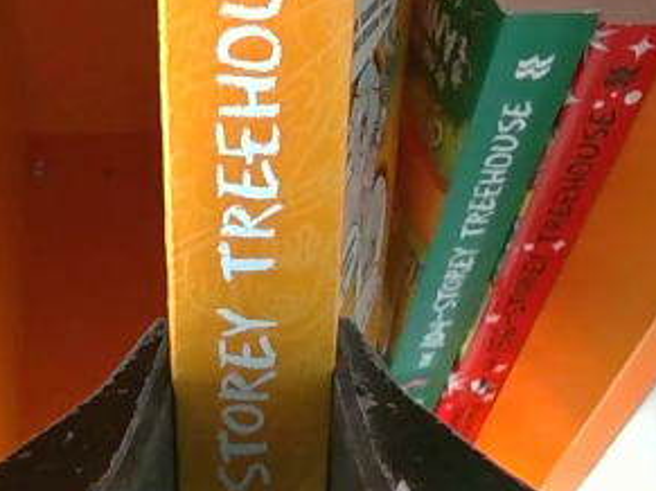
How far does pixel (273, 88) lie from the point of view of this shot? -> 10.0 centimeters
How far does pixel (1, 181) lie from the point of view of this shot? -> 31.6 centimeters
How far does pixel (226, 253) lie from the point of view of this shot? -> 10.9 centimeters
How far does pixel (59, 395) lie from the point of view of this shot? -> 33.2 centimeters
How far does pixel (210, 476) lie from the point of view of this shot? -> 12.4 centimeters
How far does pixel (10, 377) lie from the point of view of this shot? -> 30.9 centimeters
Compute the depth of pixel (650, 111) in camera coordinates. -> 20.8 centimeters
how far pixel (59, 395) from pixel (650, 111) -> 23.3 centimeters
